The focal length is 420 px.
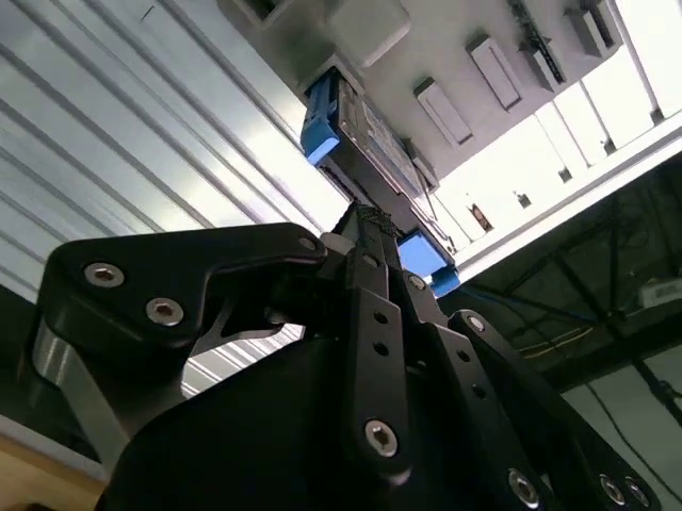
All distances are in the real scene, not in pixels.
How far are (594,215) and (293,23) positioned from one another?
127.9 cm

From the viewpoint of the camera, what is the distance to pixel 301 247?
10.8 cm

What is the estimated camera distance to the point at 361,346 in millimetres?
80

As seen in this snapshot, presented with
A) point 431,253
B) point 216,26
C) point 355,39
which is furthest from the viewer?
point 216,26

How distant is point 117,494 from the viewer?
0.167 feet

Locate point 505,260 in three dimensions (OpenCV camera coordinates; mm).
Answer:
(541, 22, 1370)

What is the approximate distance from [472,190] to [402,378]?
1.086 feet

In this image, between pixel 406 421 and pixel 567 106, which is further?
pixel 567 106

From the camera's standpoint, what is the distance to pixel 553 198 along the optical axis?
0.383 metres

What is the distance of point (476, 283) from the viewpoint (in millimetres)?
1402

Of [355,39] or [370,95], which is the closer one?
[355,39]

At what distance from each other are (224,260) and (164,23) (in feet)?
0.961

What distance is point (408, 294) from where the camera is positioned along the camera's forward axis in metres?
0.118

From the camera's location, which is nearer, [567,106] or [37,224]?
[567,106]

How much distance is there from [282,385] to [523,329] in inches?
63.51

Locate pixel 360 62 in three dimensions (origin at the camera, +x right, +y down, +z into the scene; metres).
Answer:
(0.010, -0.085, 0.186)

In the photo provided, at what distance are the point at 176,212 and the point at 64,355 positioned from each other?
0.342 metres

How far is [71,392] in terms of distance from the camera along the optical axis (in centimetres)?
7.2

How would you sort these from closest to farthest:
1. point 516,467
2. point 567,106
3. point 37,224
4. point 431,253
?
point 516,467 < point 431,253 < point 567,106 < point 37,224

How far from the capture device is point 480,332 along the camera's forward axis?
112 millimetres

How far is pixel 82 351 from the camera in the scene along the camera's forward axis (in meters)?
0.070

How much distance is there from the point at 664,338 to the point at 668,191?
0.564 metres

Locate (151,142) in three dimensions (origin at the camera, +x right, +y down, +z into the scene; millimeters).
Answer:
(-158, -94, 355)
